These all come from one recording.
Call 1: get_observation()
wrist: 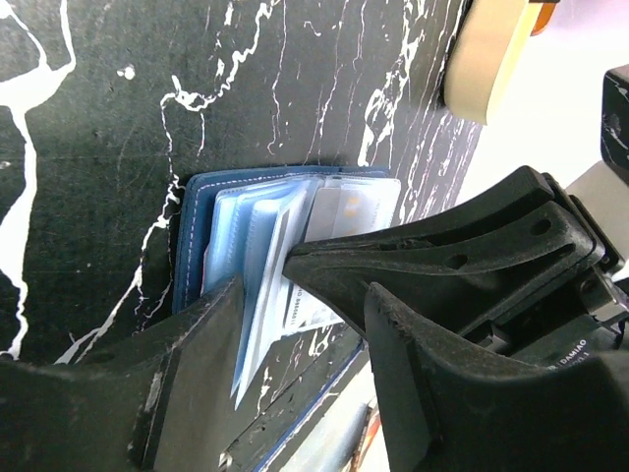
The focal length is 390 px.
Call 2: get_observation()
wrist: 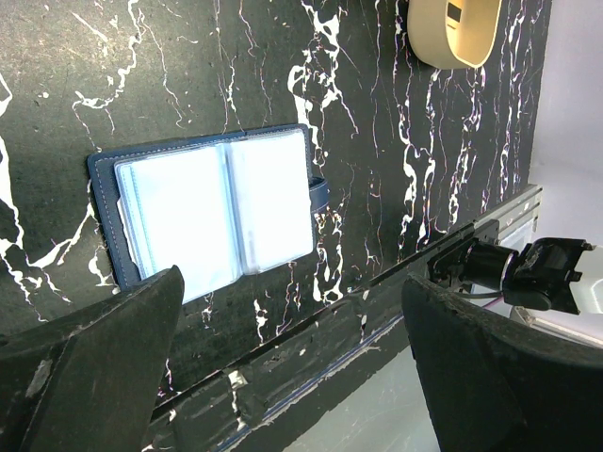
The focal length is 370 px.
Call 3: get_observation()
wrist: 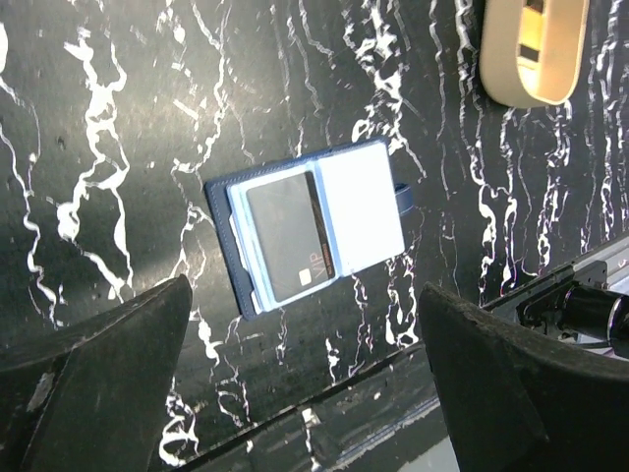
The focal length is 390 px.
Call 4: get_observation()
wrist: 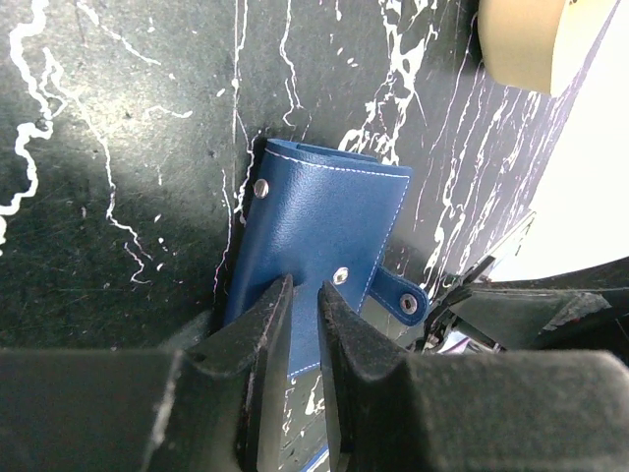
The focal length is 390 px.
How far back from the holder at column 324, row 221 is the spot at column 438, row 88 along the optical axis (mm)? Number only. 62
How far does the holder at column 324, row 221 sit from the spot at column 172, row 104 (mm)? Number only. 67
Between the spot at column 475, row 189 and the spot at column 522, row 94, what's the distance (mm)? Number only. 89
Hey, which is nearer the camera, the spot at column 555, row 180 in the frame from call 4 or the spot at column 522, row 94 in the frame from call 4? spot at column 522, row 94 in the frame from call 4
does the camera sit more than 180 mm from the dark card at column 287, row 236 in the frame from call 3 yep
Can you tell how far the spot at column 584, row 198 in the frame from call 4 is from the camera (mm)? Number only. 607
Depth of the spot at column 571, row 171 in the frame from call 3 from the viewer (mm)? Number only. 479
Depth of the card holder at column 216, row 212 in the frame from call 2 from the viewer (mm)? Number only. 241
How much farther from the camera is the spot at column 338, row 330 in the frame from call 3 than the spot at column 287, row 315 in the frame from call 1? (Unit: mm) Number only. 116
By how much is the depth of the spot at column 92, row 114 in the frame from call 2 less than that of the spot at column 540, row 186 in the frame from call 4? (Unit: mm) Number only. 434
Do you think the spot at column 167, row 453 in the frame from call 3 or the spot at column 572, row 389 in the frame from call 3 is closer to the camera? spot at column 572, row 389 in the frame from call 3
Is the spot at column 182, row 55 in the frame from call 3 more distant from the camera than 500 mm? nope
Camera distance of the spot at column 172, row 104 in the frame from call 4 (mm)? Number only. 99
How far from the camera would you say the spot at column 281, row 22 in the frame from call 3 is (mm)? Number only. 267
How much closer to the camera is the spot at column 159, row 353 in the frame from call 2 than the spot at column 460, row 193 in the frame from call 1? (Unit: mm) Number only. 618
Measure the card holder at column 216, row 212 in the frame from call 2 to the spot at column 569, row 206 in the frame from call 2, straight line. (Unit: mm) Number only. 705
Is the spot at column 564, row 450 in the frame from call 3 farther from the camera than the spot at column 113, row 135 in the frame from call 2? nope
